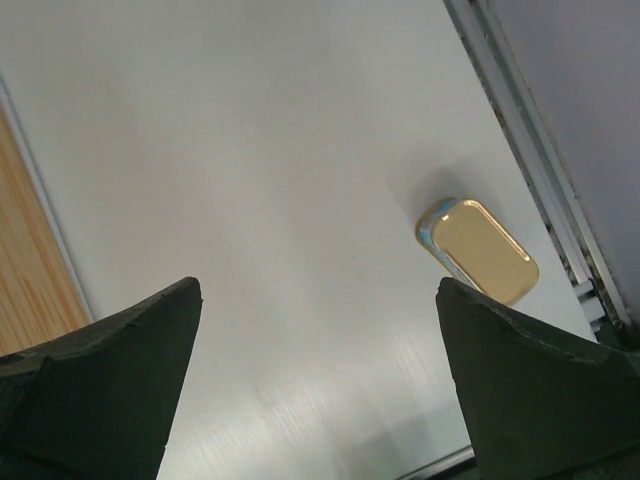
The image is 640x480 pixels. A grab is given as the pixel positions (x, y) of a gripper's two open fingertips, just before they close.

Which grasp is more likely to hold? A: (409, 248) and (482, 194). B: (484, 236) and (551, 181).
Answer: A

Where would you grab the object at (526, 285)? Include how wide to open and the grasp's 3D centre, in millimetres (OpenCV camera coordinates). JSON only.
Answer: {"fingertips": [[440, 280], [503, 221]], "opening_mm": 76, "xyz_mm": [132, 10, 346]}

